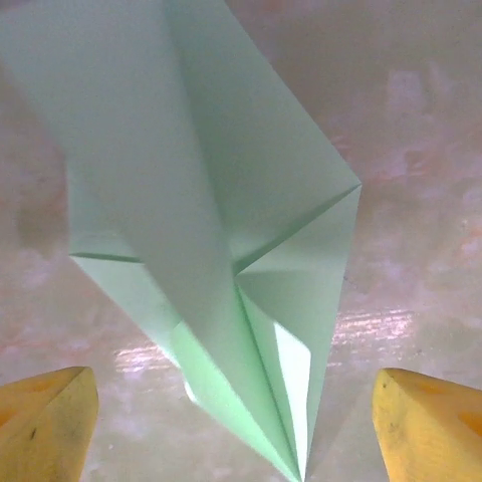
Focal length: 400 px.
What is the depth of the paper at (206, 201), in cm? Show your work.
Actual span ≈ 9.9 cm
Opposite edges: (98, 284), (312, 121)
Span in pixels = sqrt((312 - 98)^2 + (284 - 121)^2) = 269 px
Depth = focal length * actual span / span in pixels = 400 * 9.9 / 269 = 14.7 cm
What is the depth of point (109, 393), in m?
0.161
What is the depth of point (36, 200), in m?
0.142
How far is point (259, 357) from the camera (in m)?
0.147
